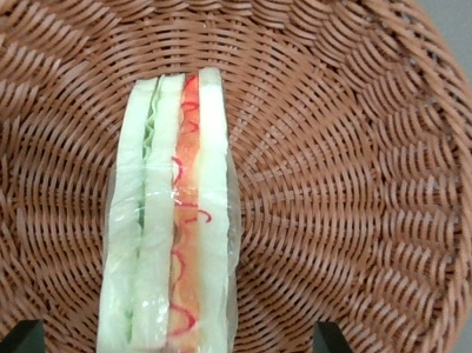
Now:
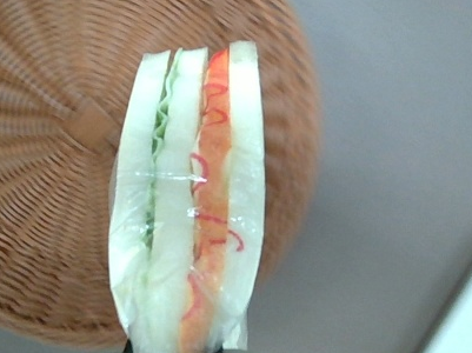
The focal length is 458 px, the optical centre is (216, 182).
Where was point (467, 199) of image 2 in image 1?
out of view
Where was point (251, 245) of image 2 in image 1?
moved
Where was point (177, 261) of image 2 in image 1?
moved
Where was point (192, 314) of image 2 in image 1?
moved
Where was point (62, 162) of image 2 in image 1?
hidden
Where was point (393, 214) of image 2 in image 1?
out of view
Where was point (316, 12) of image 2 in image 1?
hidden
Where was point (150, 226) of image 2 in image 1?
moved
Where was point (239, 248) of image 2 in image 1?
moved
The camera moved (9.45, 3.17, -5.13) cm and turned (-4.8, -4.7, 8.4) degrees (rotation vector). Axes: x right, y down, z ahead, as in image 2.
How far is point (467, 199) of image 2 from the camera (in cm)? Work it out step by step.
In image 1: out of view, so can't triangulate
Depth by eye: about 33.0 cm
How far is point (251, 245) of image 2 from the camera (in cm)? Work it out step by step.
In image 1: it moved, so can't triangulate
Depth by eye: about 14.7 cm
